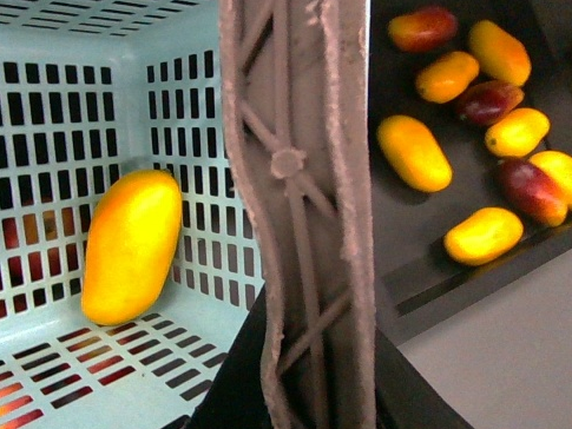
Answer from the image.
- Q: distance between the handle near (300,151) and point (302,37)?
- 17 millimeters
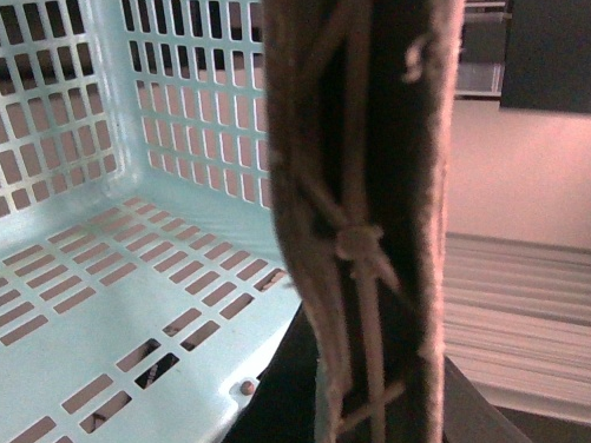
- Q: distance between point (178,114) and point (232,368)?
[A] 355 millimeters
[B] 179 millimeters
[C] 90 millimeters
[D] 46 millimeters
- B
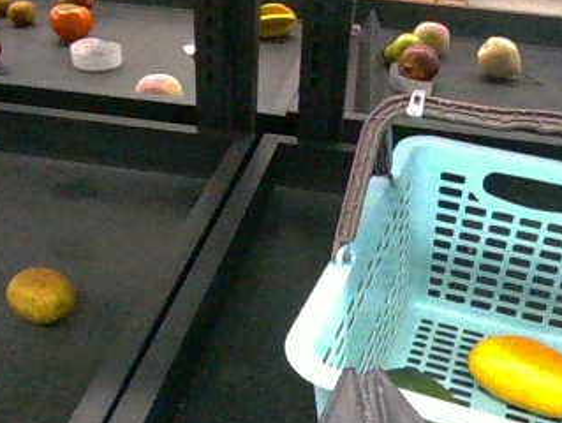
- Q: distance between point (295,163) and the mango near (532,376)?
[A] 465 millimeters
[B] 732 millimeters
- A
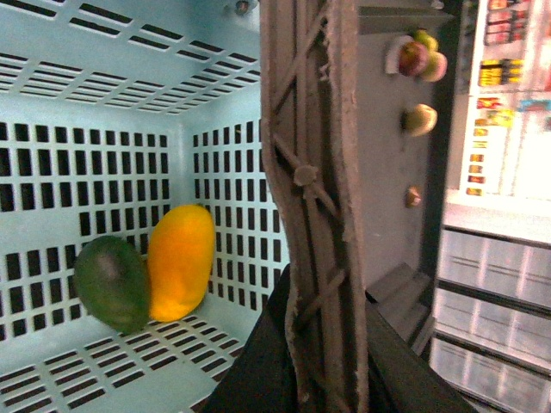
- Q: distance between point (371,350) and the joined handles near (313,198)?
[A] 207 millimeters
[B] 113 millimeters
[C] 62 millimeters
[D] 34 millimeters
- D
